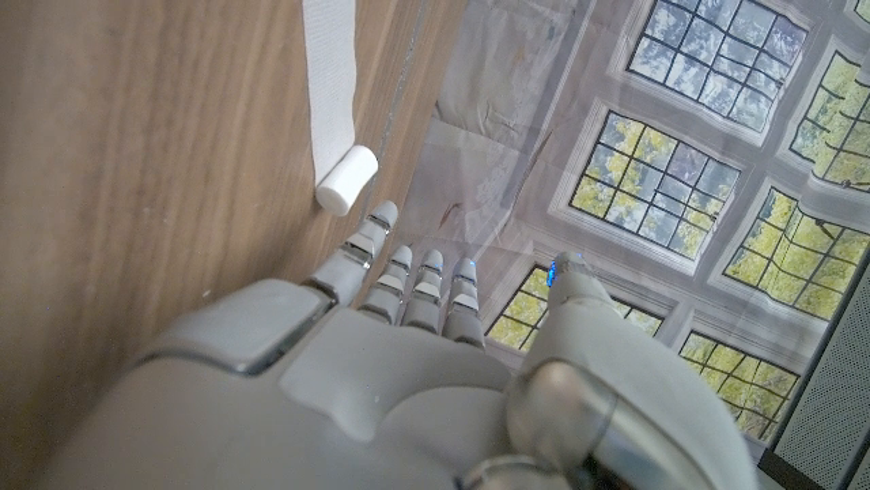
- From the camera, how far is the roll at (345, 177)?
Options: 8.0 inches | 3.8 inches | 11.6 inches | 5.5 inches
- 8.0 inches
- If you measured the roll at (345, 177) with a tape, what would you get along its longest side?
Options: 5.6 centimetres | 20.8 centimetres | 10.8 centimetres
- 5.6 centimetres
